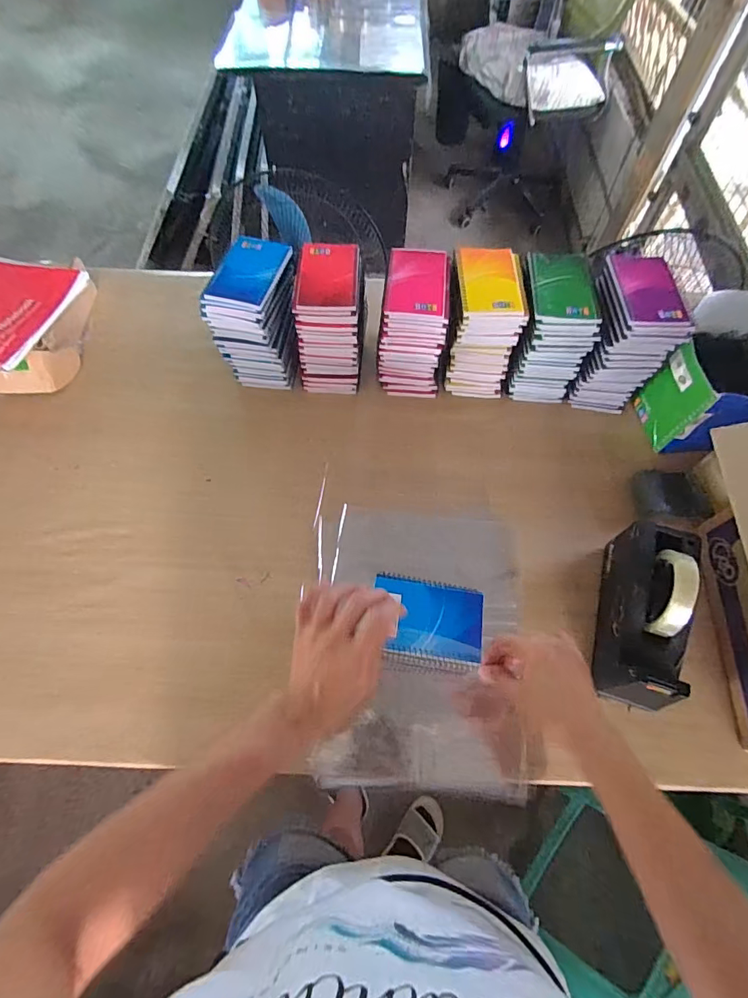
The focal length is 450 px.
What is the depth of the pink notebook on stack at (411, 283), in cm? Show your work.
Edge pixels: (415, 249), (415, 314)
Real size ~ 9.0 cm
Size in pixels = 314 - 249 = 65 px
Distance = focal length * real size / size in pixels = 450 * 9.0 / 65 = 62.3 cm
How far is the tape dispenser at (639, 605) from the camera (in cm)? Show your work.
Edge pixels: (653, 522), (636, 708)
Real size ~ 21.7 cm
Size in pixels = sqrt((653 - 636)**2 + (708 - 522)**2) = 187 px
Distance = focal length * real size / size in pixels = 450 * 21.7 / 187 = 52.2 cm
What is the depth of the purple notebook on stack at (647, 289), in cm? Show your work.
Edge pixels: (605, 259), (689, 321)
Real size ~ 14.1 cm
Size in pixels = sqrt((689 - 605)**2 + (321 - 259)**2) = 104 px
Distance = focal length * real size / size in pixels = 450 * 14.1 / 104 = 61.0 cm
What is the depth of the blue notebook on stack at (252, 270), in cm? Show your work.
Edge pixels: (202, 301), (291, 247)
Real size ~ 14.7 cm
Size in pixels = sqrt((291 - 202)**2 + (301 - 247)**2) = 104 px
Distance = focal length * real size / size in pixels = 450 * 14.7 / 104 = 63.6 cm
